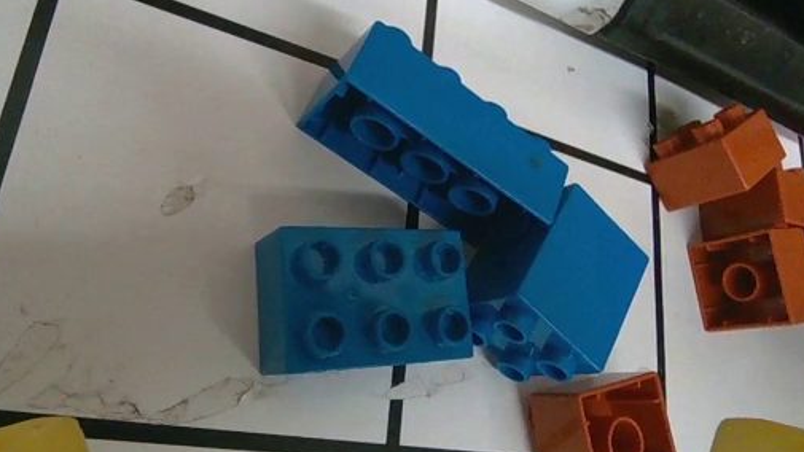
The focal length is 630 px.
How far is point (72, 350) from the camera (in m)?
0.129
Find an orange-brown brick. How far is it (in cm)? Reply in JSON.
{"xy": [788, 199], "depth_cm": 21.3}
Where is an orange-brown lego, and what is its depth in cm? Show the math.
Position in the image: (717, 159)
Endpoints: (700, 122), (730, 195)
Apparent span = sqrt((730 - 700)^2 + (195 - 122)^2) = 79 px
Physical span ≈ 2.6 cm
Depth = focal length * physical span / apparent span = 630 * 2.6 / 79 = 20.7 cm
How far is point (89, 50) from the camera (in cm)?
14.4
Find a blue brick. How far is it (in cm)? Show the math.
Position in the image: (352, 296)
Endpoints: (259, 302), (465, 293)
Apparent span = sqrt((465 - 259)^2 + (302 - 293)^2) = 206 px
Physical span ≈ 5.0 cm
Depth = focal length * physical span / apparent span = 630 * 5.0 / 206 = 15.3 cm
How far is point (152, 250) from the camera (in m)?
0.141
